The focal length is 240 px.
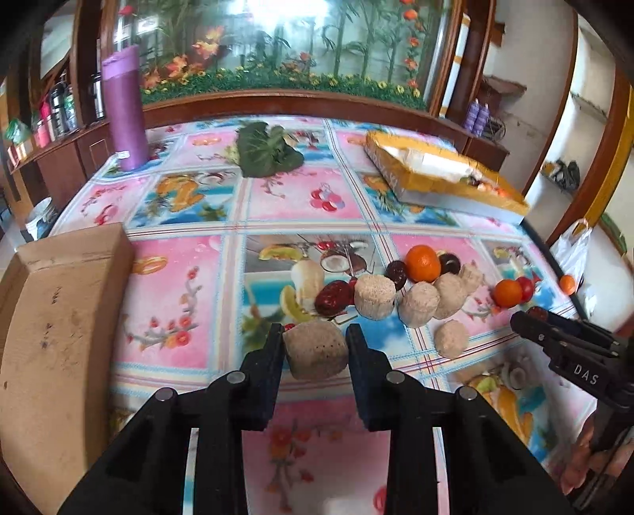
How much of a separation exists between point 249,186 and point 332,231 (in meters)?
0.124

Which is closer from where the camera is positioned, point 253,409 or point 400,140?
point 253,409

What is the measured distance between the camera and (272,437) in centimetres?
11.5

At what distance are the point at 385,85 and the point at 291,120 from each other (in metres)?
0.988

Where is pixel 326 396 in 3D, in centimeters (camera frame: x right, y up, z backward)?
(0.7, -8.1, -13.7)

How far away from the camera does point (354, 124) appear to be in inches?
18.08

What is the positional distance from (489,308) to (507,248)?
144 millimetres

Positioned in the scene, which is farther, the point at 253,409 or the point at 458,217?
the point at 458,217

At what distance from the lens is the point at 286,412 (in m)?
0.127

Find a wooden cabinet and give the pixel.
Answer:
(277, 50)

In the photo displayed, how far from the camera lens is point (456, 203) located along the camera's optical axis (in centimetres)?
29.2

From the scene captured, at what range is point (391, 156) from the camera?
293 mm

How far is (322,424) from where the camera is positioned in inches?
4.91

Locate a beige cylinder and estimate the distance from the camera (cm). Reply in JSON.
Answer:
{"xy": [317, 351], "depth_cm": 9.9}

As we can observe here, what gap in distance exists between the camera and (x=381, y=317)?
17.7 cm

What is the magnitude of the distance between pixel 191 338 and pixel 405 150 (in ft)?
1.446

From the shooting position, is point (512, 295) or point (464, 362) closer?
point (464, 362)

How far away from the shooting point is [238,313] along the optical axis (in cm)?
16.9

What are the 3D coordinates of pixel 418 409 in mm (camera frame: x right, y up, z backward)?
(30, -42, -58)
